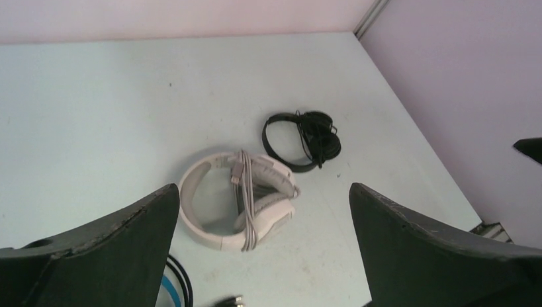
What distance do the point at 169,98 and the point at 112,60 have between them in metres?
0.144

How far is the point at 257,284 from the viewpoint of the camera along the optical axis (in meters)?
0.489

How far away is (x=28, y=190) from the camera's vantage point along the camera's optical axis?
43.4 cm

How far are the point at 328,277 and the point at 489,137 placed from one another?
58.1 cm

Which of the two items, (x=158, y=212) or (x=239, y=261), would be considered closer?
(x=158, y=212)

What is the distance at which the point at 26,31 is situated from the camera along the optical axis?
1.745ft

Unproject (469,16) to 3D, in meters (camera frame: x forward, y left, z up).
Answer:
(0.717, -0.503, 0.348)

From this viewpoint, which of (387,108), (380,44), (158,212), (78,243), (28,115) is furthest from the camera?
(380,44)

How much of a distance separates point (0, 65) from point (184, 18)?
35.8 cm

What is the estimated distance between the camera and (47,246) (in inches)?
2.62

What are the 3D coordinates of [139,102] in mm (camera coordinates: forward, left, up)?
(572, 265, 103)

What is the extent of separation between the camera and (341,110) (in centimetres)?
77.1

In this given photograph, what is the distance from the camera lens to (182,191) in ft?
1.570

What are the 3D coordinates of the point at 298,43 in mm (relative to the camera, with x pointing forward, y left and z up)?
(843, -80, 327)

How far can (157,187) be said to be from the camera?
506 mm

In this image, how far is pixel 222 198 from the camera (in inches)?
21.21

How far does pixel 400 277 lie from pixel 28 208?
0.530 metres

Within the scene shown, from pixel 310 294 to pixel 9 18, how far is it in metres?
0.732

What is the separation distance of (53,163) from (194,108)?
270 mm

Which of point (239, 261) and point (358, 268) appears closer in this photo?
point (239, 261)

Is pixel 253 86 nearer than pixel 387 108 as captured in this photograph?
Yes

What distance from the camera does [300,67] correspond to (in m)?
0.797

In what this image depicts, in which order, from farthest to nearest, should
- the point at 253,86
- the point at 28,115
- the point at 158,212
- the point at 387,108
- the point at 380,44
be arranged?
1. the point at 380,44
2. the point at 387,108
3. the point at 253,86
4. the point at 28,115
5. the point at 158,212
